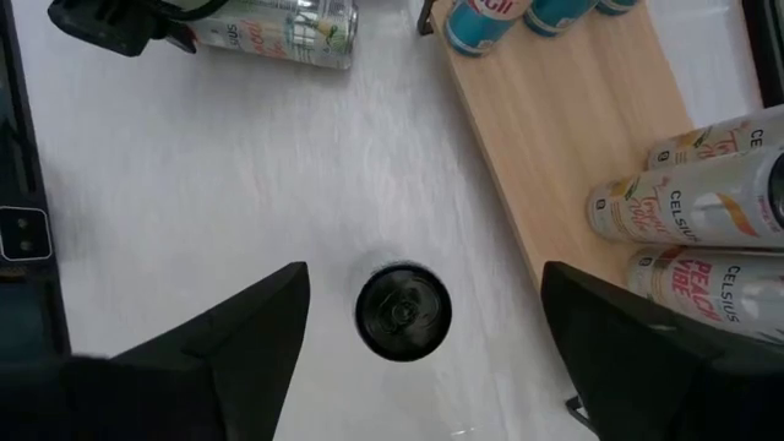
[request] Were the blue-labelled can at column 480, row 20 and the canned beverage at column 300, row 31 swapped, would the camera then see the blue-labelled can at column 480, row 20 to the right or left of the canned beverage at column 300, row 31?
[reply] left
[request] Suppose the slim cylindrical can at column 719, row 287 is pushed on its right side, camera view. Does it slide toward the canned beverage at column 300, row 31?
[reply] yes
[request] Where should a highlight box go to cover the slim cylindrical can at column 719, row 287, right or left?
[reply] right
